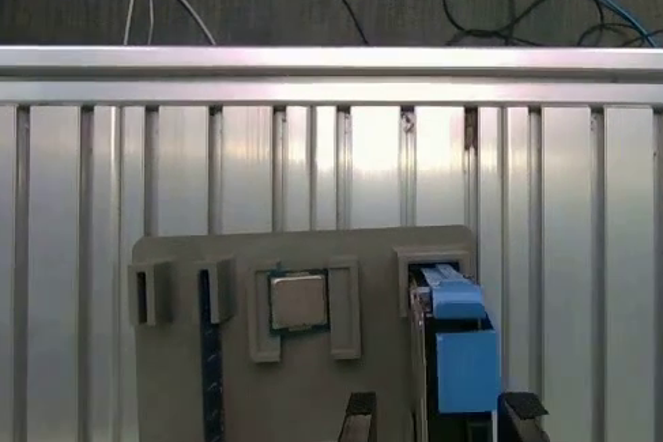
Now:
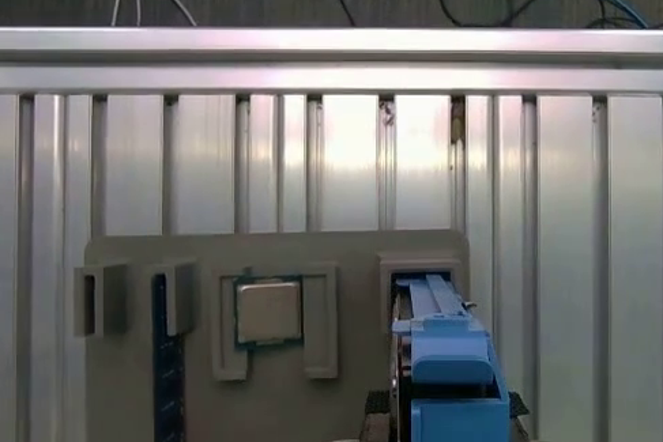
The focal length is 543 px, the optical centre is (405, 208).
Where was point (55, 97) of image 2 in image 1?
[112, 108]
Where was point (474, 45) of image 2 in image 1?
[485, 63]
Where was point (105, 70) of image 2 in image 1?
[158, 84]
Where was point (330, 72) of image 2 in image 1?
[357, 86]
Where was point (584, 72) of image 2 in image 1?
[584, 86]
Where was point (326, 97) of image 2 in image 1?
[353, 108]
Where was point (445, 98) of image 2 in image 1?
[460, 109]
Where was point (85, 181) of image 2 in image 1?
[138, 184]
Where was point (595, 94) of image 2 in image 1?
[593, 106]
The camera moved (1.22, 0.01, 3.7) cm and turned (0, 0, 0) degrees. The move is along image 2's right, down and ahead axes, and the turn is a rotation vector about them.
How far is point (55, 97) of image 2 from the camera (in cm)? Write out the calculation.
Match in image 1: (112, 108)
Lens distortion: small
Corrected for the turn = (112, 108) rotated by (0, 0, 0) degrees = (112, 108)
Disparity in x = 112 - 55 = 57 px
Pixels from centre = 112 - 405 = -293 px
Depth = (focal length · move right - pixels from centre · move ahead) / disparity = (543 · 1.22 - (-293) · 3.7) / 57 = (662.46 - (-1084.1)) / 57 = 1746.56 / 57 = 30.6 cm
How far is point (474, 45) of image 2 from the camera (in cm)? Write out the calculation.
Match in image 1: (485, 63)
Lens distortion: small
Corrected for the turn = (485, 63) rotated by (0, 0, 0) degrees = (485, 63)
Disparity in y = 63 - 45 = 18 px
Pixels from centre = 63 - 208 = -145 px
Depth = (focal length · move down - pixels from centre · move ahead) / disparity = (543 · 0.01 - (-145) · 3.7) / 18 = (5.43 - (-536.5)) / 18 = 541.93 / 18 = 30.1 cm
